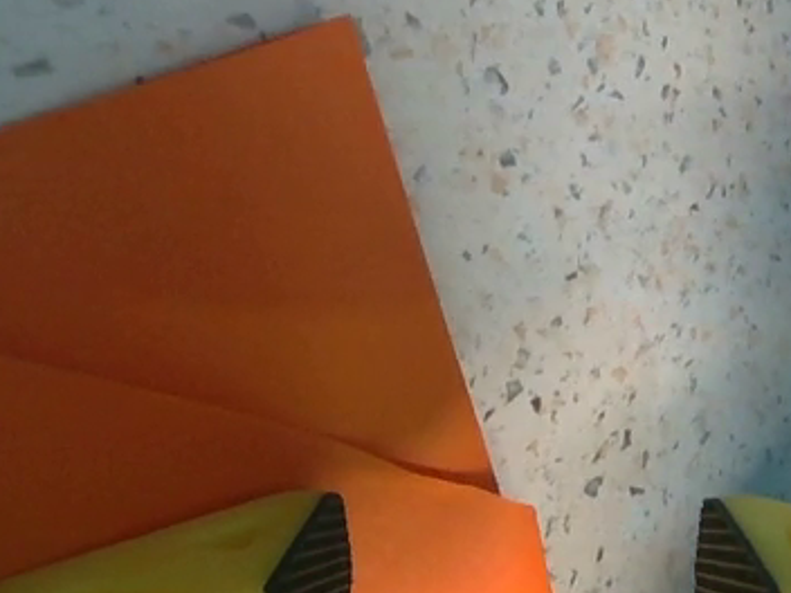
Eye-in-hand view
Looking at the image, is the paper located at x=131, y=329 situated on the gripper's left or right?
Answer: left
